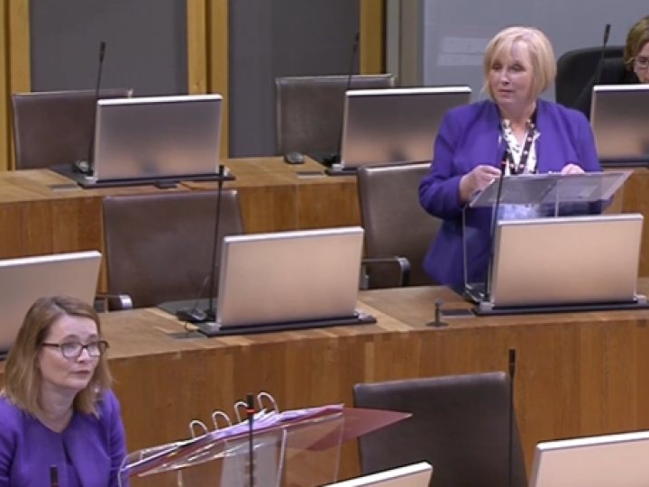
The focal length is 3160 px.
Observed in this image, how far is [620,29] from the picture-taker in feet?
50.4

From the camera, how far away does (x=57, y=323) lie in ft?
19.3

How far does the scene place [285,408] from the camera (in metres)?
7.31

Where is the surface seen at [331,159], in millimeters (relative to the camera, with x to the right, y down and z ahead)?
(24, -299, 11195)

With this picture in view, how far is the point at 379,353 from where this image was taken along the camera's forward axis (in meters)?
7.46

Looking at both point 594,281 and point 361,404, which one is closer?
point 361,404

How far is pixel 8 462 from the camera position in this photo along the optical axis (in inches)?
226

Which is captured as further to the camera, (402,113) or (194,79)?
(194,79)

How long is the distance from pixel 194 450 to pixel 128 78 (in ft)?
33.9

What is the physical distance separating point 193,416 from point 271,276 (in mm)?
384

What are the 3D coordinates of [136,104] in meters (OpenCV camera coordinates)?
(-0.60, -0.44, 10.06)

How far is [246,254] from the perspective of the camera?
23.5 ft

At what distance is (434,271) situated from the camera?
859cm

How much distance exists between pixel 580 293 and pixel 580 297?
2 cm

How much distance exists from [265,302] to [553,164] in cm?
126

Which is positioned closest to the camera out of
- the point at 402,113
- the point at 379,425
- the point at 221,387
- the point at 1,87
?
the point at 379,425

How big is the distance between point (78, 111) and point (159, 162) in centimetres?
150

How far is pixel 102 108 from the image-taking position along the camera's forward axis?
10006 mm

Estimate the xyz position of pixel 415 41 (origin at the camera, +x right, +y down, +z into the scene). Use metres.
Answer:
(0.44, -0.97, 15.28)

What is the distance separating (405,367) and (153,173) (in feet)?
10.3

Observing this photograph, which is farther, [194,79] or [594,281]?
[194,79]

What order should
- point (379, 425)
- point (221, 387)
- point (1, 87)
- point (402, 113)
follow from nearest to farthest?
1. point (379, 425)
2. point (221, 387)
3. point (402, 113)
4. point (1, 87)

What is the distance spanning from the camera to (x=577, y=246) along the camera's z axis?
763cm
